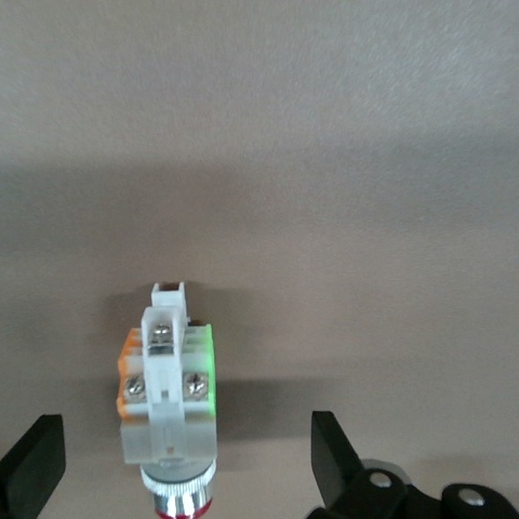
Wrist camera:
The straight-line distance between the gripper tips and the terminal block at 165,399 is 4.5 centimeters.
